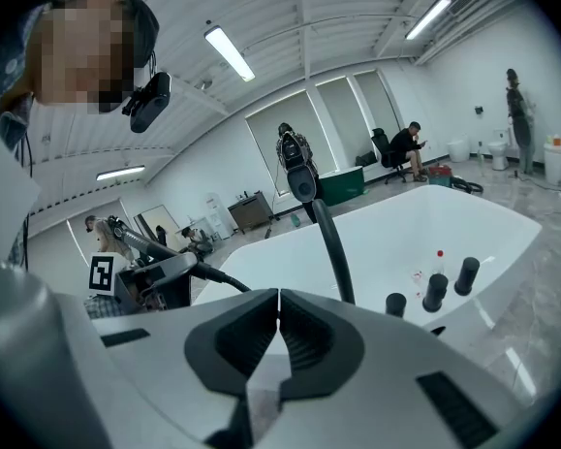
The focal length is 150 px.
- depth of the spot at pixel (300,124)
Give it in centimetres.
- The camera is separated from the spot at pixel (300,124) by 293.3 centimetres.
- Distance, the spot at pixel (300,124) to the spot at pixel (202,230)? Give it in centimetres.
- Measured in 3D, the distance from the spot at pixel (300,124) to the spot at pixel (202,230) is 337.8 centimetres.
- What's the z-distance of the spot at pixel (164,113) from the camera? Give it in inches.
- The spot at pixel (164,113) lies at roughly 71.0 inches from the camera.
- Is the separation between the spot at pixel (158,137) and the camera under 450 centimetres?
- Yep.
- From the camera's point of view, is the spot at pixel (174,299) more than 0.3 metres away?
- Nope.
